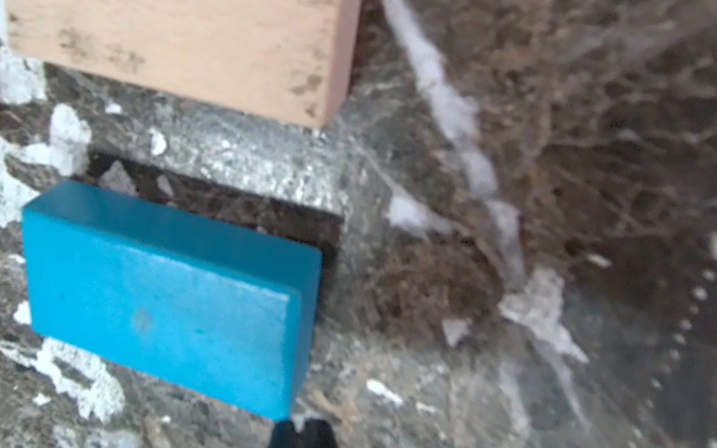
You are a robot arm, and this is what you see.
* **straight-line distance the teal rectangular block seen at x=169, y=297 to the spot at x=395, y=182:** 4.8 centimetres
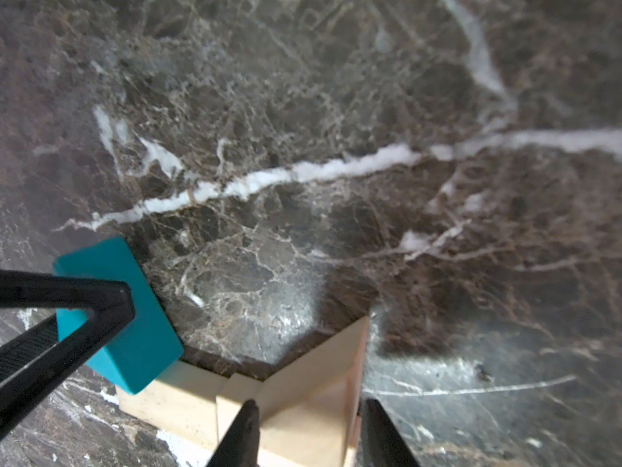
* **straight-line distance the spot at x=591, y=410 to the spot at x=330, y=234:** 9.5 centimetres
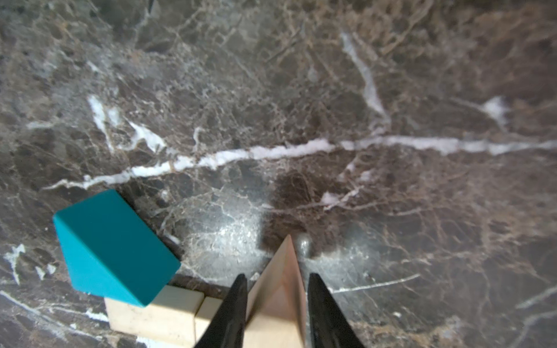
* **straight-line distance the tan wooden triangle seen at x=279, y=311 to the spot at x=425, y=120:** 9.6 centimetres
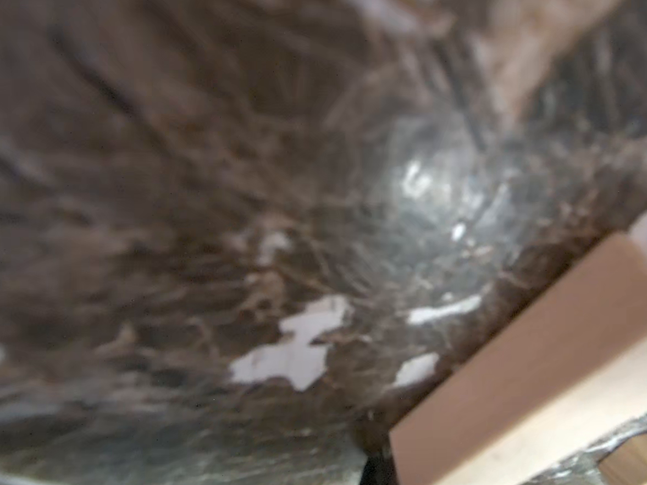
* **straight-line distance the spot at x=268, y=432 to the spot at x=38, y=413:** 3.4 centimetres
